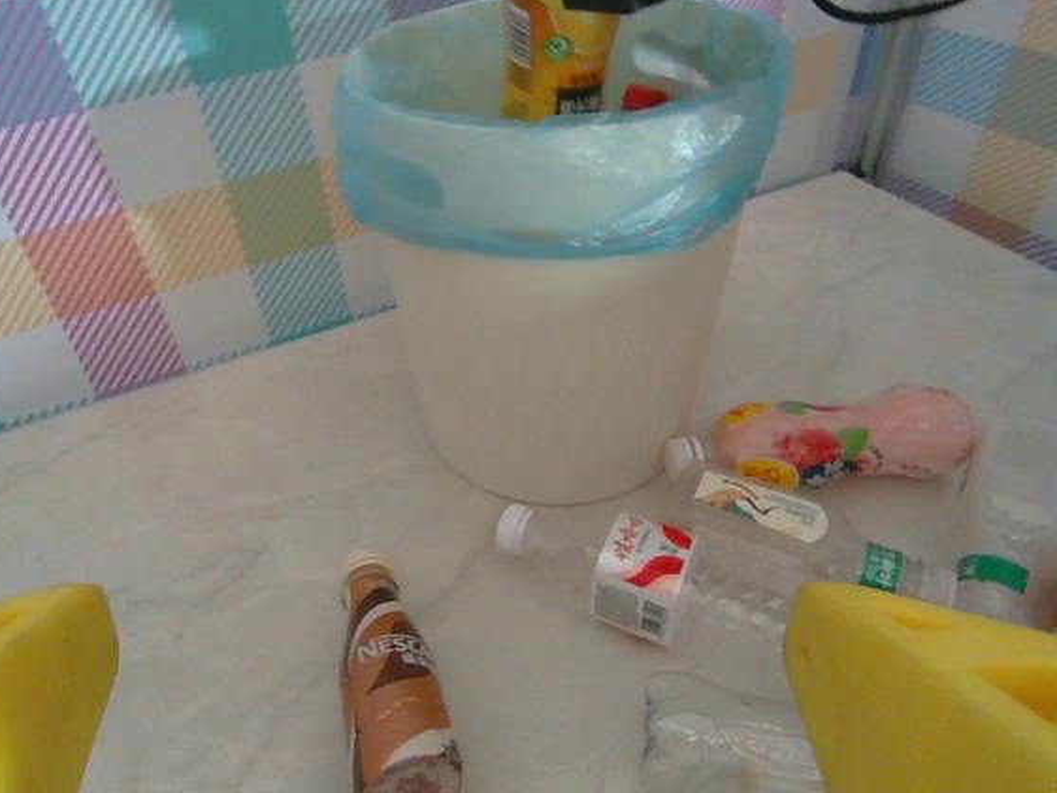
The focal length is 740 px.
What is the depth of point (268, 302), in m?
0.741
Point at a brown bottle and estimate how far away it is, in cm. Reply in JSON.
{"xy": [398, 718], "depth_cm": 37.2}
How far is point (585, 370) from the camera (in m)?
0.450
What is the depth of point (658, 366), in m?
0.469
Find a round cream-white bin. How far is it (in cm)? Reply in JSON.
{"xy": [556, 251], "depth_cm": 38.2}
